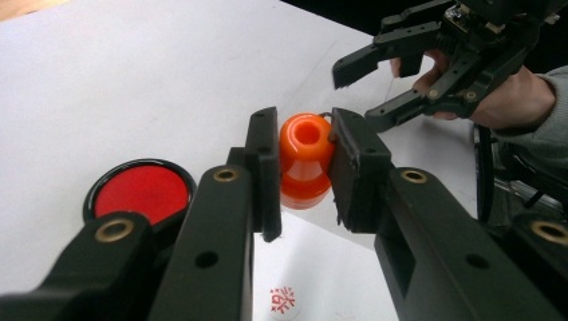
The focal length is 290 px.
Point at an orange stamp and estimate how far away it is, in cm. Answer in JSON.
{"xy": [306, 161], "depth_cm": 10.0}
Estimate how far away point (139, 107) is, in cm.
25.6
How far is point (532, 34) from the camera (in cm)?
19.6
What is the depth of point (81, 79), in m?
0.26
